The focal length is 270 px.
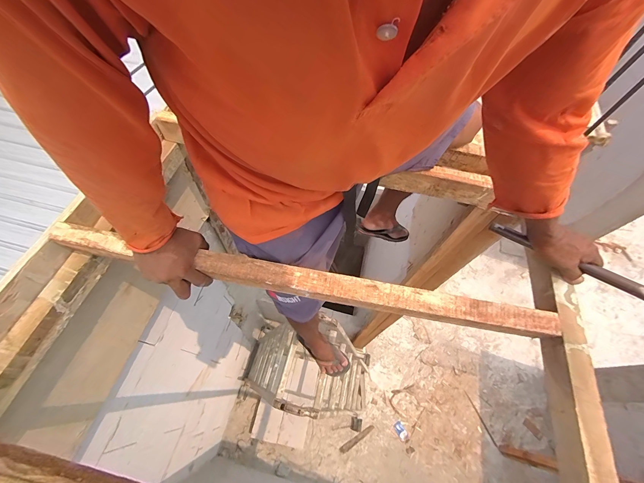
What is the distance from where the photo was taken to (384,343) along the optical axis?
91.90 inches

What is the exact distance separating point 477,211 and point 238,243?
0.530 m

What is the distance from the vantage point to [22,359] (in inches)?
16.95

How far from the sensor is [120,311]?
2.168ft

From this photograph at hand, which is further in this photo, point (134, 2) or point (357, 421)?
point (357, 421)

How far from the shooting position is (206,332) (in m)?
1.274

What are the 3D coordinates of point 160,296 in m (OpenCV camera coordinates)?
(-0.481, 0.163, 0.806)

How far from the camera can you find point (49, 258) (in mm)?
465

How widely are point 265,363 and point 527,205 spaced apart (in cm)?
149.4

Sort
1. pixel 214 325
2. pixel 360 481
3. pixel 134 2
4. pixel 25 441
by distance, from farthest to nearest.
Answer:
pixel 360 481
pixel 214 325
pixel 25 441
pixel 134 2

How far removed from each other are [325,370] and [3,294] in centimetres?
87.0

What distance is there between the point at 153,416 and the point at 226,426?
1.231 meters

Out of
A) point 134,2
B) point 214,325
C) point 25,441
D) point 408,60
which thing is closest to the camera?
point 134,2

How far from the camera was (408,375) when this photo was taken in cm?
222.7

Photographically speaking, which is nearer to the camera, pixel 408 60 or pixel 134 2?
pixel 134 2

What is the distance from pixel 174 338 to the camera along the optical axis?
3.277 ft

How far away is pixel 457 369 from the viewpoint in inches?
87.77

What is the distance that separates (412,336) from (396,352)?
196mm

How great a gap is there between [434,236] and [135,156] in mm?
829

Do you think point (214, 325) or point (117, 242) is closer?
point (117, 242)

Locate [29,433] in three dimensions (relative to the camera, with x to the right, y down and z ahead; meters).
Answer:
(-0.537, 0.352, 0.498)

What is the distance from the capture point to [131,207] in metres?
0.342

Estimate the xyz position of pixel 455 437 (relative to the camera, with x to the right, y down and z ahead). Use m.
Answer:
(1.004, 1.468, 2.034)
